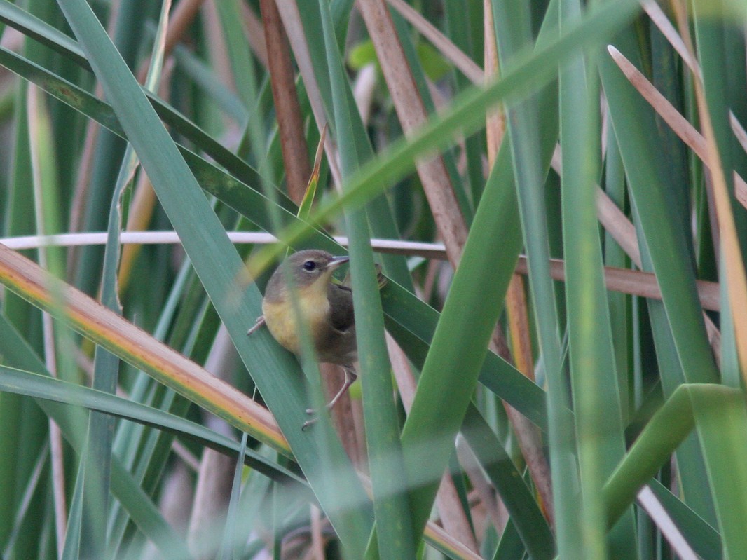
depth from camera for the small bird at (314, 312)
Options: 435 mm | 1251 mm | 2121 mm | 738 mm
435 mm
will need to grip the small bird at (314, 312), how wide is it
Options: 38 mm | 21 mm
38 mm
